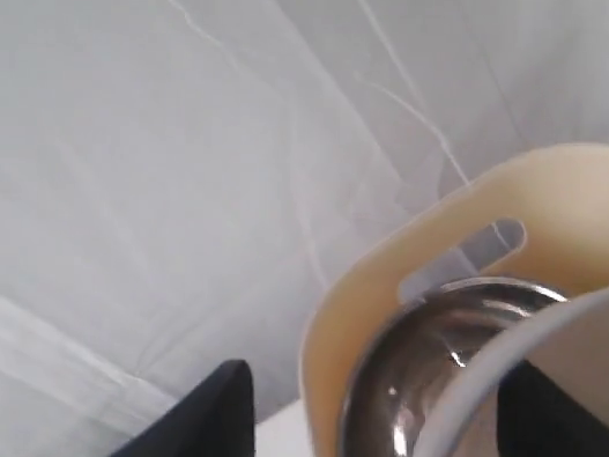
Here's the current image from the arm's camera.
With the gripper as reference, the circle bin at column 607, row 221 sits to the right.
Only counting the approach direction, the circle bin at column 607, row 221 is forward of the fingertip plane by 6.3 in.
